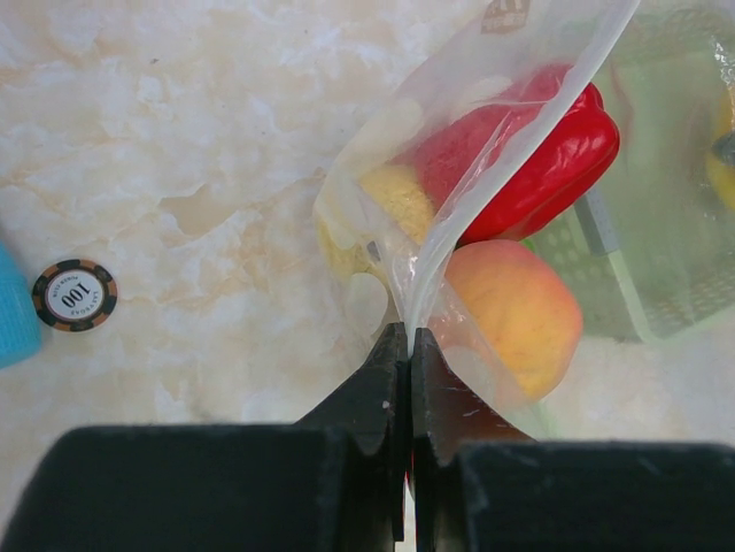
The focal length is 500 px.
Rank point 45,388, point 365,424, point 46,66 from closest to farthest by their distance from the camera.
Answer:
point 365,424, point 45,388, point 46,66

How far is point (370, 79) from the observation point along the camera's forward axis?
349 mm

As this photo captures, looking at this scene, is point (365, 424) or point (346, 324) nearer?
point (365, 424)

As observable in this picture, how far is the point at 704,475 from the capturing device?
30mm

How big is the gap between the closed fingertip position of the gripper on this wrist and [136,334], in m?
0.20

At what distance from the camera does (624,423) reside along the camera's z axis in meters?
0.36

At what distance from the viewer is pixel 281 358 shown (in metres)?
0.31

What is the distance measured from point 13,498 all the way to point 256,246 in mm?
179

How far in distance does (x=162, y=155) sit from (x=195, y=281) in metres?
0.08

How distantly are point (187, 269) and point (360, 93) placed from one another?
0.16 meters

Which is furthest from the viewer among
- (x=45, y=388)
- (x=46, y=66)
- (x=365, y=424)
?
(x=46, y=66)

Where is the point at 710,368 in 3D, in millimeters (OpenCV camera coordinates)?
(286, 77, 389)

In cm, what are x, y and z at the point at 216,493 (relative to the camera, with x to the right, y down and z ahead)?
(-1.0, 1.4, 3.2)

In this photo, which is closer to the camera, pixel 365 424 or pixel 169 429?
pixel 169 429

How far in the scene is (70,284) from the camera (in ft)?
0.93

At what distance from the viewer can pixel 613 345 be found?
36.8 cm

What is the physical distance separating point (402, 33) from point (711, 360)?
36.2 cm

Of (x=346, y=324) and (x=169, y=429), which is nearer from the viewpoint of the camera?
(x=169, y=429)

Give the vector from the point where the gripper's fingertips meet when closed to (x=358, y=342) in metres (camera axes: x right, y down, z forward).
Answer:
(-0.017, 0.023, 0.171)

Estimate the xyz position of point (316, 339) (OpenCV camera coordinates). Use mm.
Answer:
(-31, 40, 314)

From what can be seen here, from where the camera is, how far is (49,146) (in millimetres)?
292

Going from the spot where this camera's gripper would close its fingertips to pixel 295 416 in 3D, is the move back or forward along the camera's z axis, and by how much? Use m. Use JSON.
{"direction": "forward", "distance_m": 0.156}

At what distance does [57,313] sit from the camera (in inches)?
11.02

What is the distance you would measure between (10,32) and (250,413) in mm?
256

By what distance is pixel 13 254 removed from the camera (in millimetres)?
281

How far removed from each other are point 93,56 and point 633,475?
0.36 meters

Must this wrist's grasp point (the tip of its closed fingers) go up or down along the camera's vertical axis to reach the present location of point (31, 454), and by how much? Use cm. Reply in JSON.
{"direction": "down", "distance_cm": 7.3}
